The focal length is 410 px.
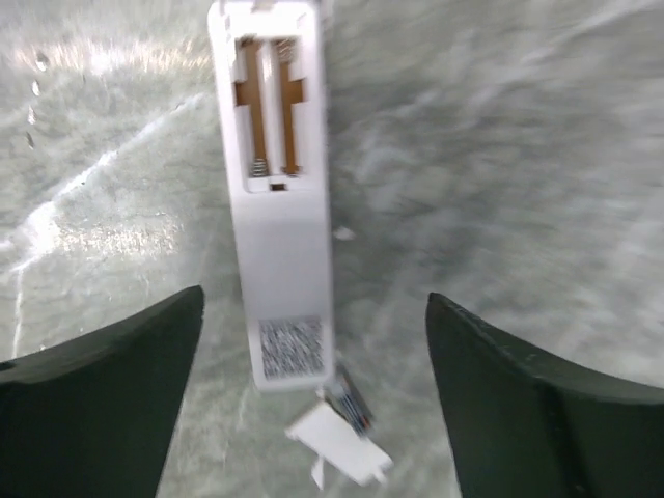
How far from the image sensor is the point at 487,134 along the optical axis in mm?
171

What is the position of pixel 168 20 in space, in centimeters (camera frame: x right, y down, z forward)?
(-5.7, -8.2, 14.2)

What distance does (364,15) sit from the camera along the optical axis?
5.90 inches

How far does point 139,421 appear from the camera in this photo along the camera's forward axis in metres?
0.101

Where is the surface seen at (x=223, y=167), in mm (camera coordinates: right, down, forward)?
(-43, -34, 162)

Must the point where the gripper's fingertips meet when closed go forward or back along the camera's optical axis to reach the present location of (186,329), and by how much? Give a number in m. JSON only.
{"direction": "back", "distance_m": 0.018}

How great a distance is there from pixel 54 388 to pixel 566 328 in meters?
0.225

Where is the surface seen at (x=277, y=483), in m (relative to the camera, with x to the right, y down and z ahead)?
(-0.029, 0.129, 0.223)

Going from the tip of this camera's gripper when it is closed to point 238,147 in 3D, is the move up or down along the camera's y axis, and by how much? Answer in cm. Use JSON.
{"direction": "up", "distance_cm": 5.4}

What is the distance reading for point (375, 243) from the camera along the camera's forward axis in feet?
0.596

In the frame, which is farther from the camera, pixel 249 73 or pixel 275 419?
pixel 275 419

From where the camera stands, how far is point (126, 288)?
0.174 metres

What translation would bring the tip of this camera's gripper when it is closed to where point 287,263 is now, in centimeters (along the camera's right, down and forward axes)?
(-1.1, -1.3, 0.7)

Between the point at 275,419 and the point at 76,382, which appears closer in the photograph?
the point at 76,382

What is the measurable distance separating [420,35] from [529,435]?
143 millimetres

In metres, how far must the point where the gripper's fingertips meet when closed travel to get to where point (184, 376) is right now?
0.051

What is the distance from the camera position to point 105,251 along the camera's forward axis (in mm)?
167

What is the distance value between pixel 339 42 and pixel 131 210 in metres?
0.105

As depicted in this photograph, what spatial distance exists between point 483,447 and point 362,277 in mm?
102

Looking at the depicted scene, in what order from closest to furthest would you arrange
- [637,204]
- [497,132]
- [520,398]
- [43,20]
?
[520,398]
[43,20]
[497,132]
[637,204]

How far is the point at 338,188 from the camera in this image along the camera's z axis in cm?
17.1

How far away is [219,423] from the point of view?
204 mm

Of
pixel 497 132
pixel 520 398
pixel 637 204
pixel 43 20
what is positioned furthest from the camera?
pixel 637 204

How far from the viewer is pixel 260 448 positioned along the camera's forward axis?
0.699 ft

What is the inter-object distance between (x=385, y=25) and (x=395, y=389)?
0.169m

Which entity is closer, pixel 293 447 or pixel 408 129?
pixel 408 129

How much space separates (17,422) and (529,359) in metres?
0.094
